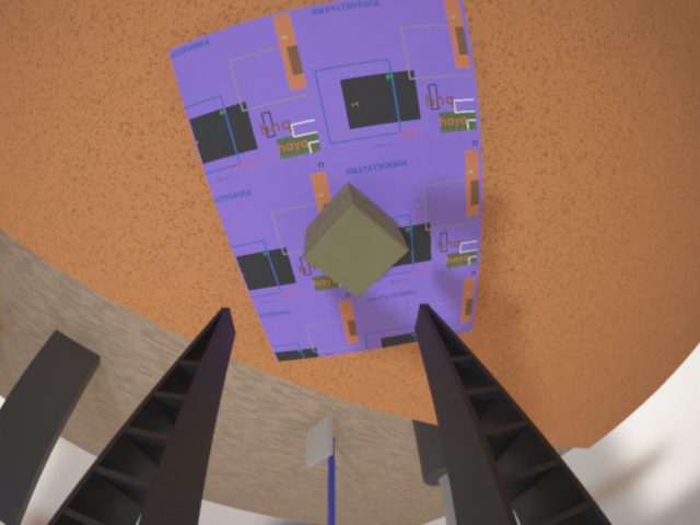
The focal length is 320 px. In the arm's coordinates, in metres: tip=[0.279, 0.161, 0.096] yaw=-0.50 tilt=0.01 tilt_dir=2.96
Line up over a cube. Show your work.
Cube: pixel (353, 241)
Spot straight below the gripper: (324, 254)
Error right in the picture: about 0.014 m
Error up in the picture: about 0.006 m
Picture right, in the arm's axes = (cos(yaw), sin(yaw)) = (cos(-0.50), sin(-0.50)) = (0.878, -0.479)
Picture up, in the arm's axes = (-sin(yaw), cos(yaw)) = (0.479, 0.878)
Move = error right * picture right + error up * picture up = 0.014 * (0.878, -0.479) + 0.006 * (0.479, 0.878) = (0.015, -0.001) m
Target = tip + move = (0.279, 0.161) + (0.015, -0.001) = (0.294, 0.160) m
Distance to move = sqrt(0.015^2 + (-0.001)^2) = 0.015 m
Already lined up (within 0.02 m)? 0.015 < 0.02, so yes
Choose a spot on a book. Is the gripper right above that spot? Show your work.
Book: pixel (329, 130)
Spot straight below the gripper: (324, 254)
Error right in the picture: about 0.004 m
Error up in the picture: about 0.051 m
Picture right, in the arm's axes = (cos(yaw), sin(yaw)) = (cos(-0.50), sin(-0.50)) = (0.878, -0.479)
Picture up, in the arm's axes = (-sin(yaw), cos(yaw)) = (0.479, 0.878)
Move = error right * picture right + error up * picture up = 0.004 * (0.878, -0.479) + 0.051 * (0.479, 0.878) = (0.028, 0.043) m
Target = tip + move = (0.279, 0.161) + (0.028, 0.043) = (0.307, 0.204) m
Distance to move = sqrt(0.028^2 + 0.043^2) = 0.051 m
Lined up (within 0.02 m)? 0.051 >= 0.02, so no
